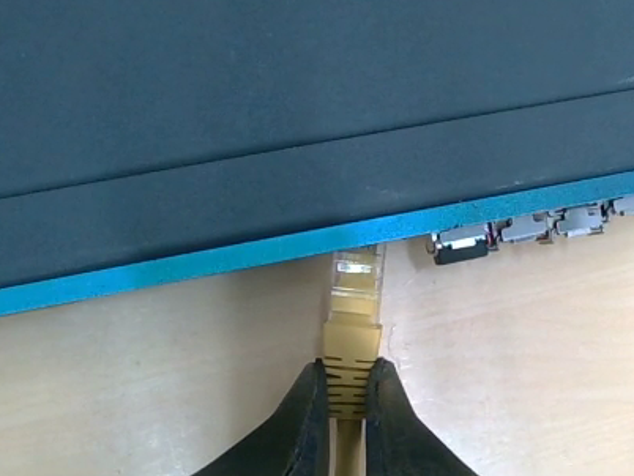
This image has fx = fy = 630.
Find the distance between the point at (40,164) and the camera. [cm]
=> about 12.0 centimeters
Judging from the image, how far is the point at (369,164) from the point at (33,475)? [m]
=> about 0.117 meters
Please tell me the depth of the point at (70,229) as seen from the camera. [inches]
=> about 4.7 inches
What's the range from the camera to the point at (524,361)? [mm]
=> about 164 millimeters
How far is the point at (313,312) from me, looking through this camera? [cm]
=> about 16.2 centimeters
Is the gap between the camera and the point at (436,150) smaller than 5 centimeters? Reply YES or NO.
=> NO
